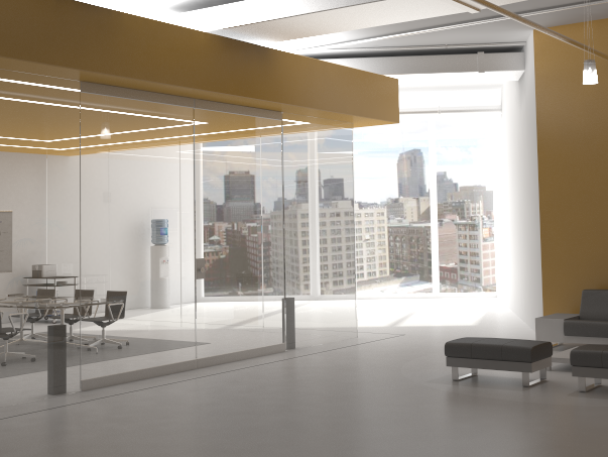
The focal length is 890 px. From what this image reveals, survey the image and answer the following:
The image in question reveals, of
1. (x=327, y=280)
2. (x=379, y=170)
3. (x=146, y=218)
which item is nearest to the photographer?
(x=146, y=218)

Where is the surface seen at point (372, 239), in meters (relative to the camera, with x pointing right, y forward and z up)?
(1.63, 21.15, -0.26)

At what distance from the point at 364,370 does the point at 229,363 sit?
1.86 meters

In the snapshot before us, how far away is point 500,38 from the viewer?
1338 cm

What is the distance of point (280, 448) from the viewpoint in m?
6.86

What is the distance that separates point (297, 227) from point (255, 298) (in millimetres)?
1296

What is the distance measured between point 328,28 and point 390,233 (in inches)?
432

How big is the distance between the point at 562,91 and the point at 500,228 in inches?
277

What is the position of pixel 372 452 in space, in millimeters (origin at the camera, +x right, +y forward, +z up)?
(506, 6638, -1633)

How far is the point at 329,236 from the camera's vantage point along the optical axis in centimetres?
1319

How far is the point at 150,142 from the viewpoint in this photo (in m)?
10.4

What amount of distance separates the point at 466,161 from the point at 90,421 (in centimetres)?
1435

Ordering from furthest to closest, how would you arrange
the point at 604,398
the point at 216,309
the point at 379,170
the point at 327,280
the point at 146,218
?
the point at 379,170
the point at 327,280
the point at 216,309
the point at 146,218
the point at 604,398

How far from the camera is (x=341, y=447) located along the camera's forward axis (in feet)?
22.4

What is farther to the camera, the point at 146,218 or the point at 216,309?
the point at 216,309

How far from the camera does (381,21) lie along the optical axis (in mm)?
10177

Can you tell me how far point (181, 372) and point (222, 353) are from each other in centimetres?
77

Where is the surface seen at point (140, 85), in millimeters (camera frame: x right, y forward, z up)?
(-1813, 9978, 1595)

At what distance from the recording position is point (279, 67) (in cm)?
1154

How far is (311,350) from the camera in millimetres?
12358

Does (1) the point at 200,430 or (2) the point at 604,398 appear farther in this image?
(2) the point at 604,398

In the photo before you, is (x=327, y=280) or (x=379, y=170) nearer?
(x=327, y=280)

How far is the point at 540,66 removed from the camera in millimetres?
12709
